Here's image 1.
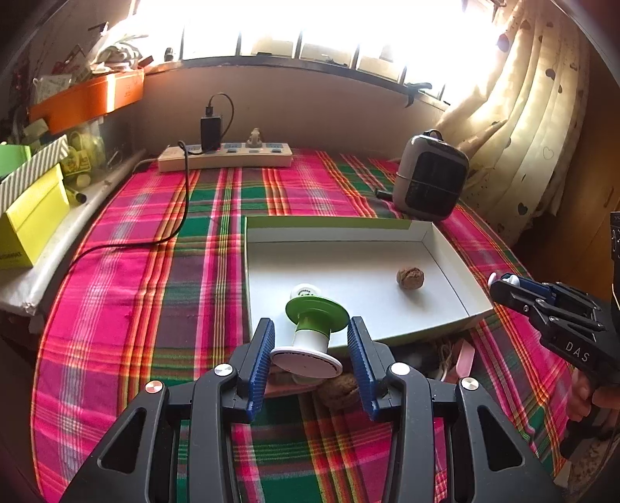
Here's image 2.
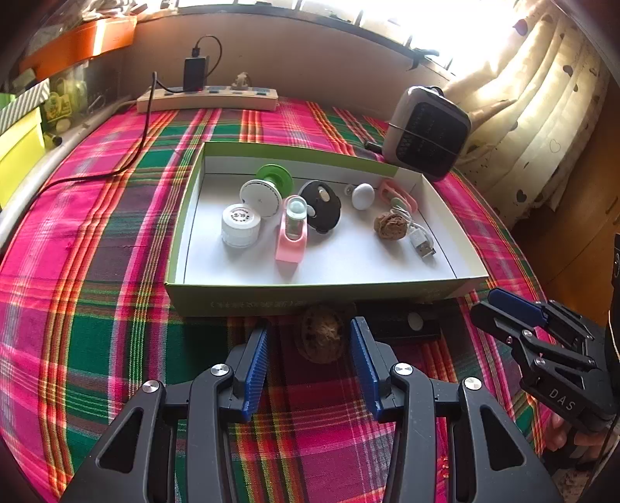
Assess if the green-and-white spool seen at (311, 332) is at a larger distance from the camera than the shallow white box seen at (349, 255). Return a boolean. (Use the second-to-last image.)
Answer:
false
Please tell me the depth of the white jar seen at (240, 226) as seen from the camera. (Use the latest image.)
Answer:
approximately 14.5 cm
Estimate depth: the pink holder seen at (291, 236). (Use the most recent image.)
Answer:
approximately 15.2 cm
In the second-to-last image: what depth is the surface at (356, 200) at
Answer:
approximately 36.0 cm
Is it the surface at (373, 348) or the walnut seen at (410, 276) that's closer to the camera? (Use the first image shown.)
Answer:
the surface at (373, 348)
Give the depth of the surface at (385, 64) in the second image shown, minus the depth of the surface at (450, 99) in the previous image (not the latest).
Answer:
-8.3 cm
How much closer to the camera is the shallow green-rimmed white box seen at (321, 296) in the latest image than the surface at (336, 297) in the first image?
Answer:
9.3 cm
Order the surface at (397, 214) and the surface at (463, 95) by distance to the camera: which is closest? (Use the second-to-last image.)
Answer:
the surface at (397, 214)
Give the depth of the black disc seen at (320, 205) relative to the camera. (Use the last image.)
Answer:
approximately 18.3 cm
